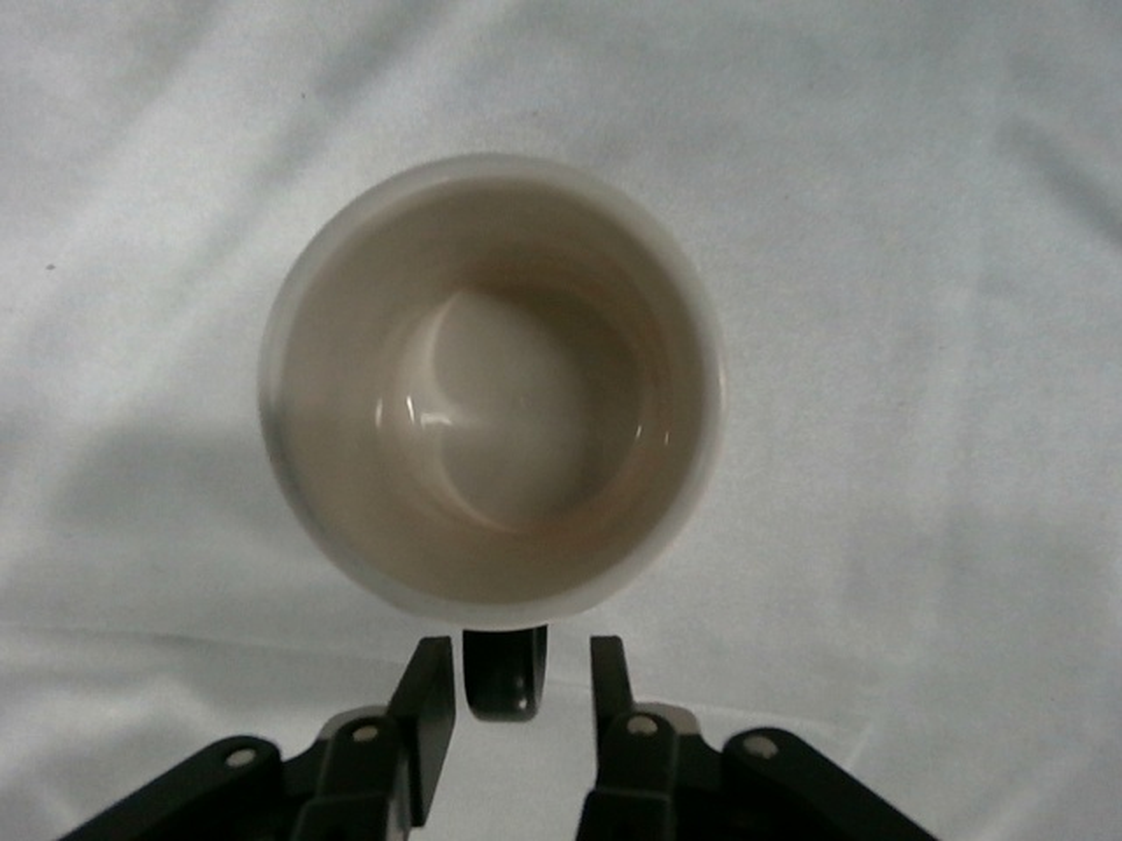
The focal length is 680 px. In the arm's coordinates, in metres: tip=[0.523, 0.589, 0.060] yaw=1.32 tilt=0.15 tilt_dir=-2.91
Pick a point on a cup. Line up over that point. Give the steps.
Cup: at (493, 381)
Where the gripper would land: (520, 670)
Offset right in the image ≈ -0.015 m
Offset up in the image ≈ 0.075 m
Image right, in the arm's axes = (cos(yaw), sin(yaw)) = (cos(1.32), sin(1.32)) = (0.248, 0.969)
Image up, in the arm's axes = (-sin(yaw), cos(yaw)) = (-0.969, 0.248)
Move = offset right × image right + offset up × image up = -0.015 × (0.248, 0.969) + 0.075 × (-0.969, 0.248) = (-0.076, 0.004) m
Target = tip + move = (0.523, 0.589) + (-0.076, 0.004) = (0.447, 0.593) m
Length of the move = √((-0.076)² + 0.004²) = 0.076 m
Lined up before moving (within 0.02 m)? 0.076 ≥ 0.02, so no
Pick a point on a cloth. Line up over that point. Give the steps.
Cloth: at (886, 179)
Where the gripper would land: (520, 670)
Offset right in the image ≈ 0.112 m
Offset up in the image ≈ 0.137 m
Image right, in the arm's axes = (cos(yaw), sin(yaw)) = (cos(1.32), sin(1.32)) = (0.248, 0.969)
Image up, in the arm's axes = (-sin(yaw), cos(yaw)) = (-0.969, 0.248)
Move = offset right × image right + offset up × image up = 0.112 × (0.248, 0.969) + 0.137 × (-0.969, 0.248) = (-0.105, 0.143) m
Target = tip + move = (0.523, 0.589) + (-0.105, 0.143) = (0.418, 0.732) m
Length of the move = √((-0.105)² + 0.143²) = 0.177 m
Lined up before moving (within 0.02 m)? 0.177 ≥ 0.02, so no
